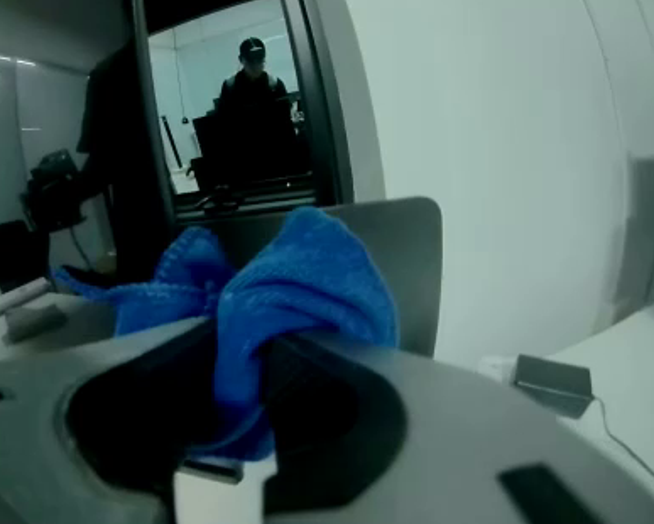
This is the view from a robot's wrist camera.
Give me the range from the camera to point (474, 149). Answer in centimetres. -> 31.4
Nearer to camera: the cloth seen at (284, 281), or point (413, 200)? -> cloth seen at (284, 281)
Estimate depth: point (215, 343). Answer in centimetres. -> 9.6
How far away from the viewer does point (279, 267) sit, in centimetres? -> 9.7
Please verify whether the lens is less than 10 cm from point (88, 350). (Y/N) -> Y
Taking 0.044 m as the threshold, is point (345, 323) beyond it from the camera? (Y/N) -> Y
